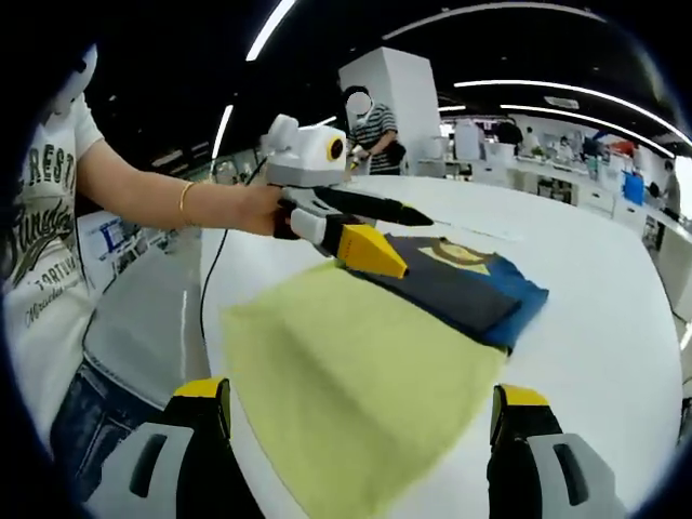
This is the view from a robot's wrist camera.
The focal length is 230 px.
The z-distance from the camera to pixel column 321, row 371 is 0.23 m.
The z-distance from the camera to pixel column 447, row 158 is 2.21 m.
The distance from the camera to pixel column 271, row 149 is 0.18 m.
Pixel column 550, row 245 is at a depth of 0.37 m.
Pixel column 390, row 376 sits 0.21 m from the camera.
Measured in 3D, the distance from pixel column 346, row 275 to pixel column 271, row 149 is 0.25 m.
